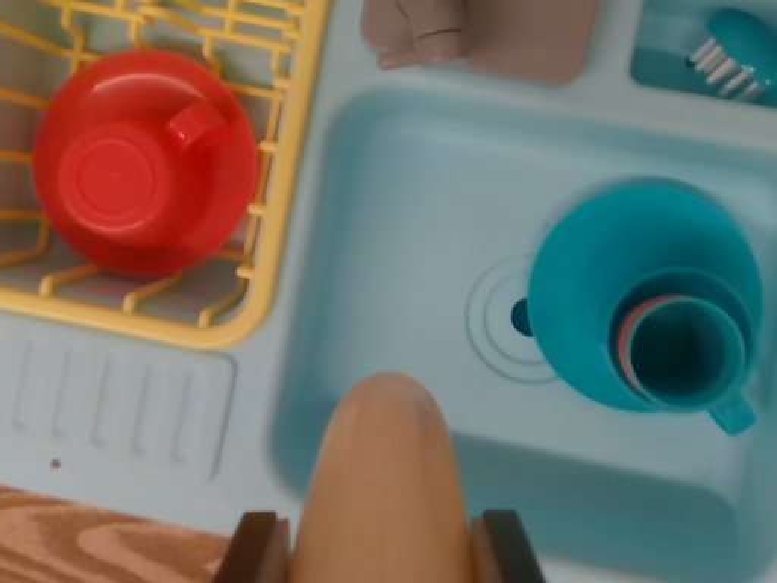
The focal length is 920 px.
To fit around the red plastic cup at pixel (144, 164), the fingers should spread 9.9 centimetres.
